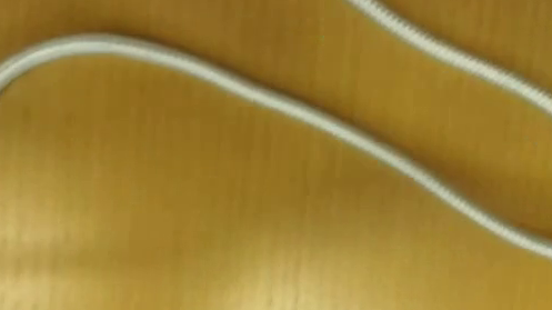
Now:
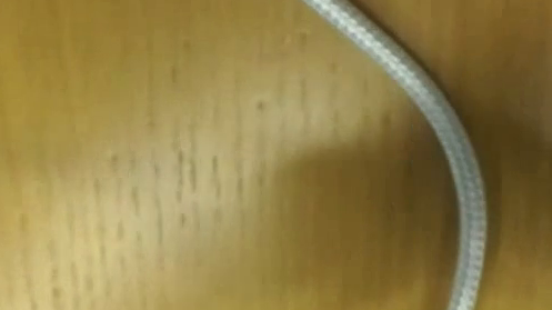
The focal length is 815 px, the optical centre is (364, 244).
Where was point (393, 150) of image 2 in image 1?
out of view
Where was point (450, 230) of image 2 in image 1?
out of view
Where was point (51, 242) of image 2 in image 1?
out of view
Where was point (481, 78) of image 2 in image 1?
out of view
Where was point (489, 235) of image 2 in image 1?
out of view
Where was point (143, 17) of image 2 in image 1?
out of view
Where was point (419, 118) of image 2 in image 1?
out of view
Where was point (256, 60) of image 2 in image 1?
out of view
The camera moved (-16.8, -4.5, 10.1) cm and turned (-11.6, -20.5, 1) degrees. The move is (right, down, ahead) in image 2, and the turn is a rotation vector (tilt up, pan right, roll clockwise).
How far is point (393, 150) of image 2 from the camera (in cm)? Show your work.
In image 1: out of view, so can't triangulate
Depth by eye ≈ 18.2 cm
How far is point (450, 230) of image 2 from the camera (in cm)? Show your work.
In image 1: out of view, so can't triangulate
Depth by eye ≈ 18.7 cm
